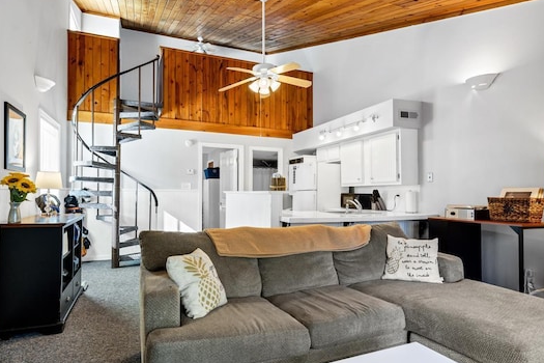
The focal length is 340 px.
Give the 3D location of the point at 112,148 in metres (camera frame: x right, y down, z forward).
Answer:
(-2.34, -0.47, 4.82)

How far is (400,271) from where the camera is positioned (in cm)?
274

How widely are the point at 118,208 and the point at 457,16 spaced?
516 centimetres

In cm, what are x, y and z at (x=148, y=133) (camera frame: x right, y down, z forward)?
(-224, -87, 601)

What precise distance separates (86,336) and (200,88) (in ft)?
15.0

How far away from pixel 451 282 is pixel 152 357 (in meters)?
2.26

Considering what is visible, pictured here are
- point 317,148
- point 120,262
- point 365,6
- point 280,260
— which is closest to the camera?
point 280,260

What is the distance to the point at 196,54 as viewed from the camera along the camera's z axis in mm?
6106

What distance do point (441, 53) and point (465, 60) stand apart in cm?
36

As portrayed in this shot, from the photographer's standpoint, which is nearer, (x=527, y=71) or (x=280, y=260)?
(x=280, y=260)

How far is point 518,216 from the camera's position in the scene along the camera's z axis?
3.27 m

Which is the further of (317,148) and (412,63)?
(317,148)

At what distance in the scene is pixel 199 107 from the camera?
613 centimetres

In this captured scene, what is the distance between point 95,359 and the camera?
2.26 m

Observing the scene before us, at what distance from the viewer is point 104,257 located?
5599mm

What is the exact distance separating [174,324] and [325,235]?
141 centimetres

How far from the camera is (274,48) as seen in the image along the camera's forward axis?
6.34m

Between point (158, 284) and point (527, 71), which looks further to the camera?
point (527, 71)

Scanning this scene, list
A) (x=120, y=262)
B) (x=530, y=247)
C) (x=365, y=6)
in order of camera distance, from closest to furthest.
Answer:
1. (x=530, y=247)
2. (x=365, y=6)
3. (x=120, y=262)

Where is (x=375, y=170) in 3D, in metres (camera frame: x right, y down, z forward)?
(1.48, -0.15, 4.92)

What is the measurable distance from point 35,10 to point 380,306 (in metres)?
4.59

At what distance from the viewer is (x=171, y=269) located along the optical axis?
77.3 inches

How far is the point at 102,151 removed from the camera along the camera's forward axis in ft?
16.0
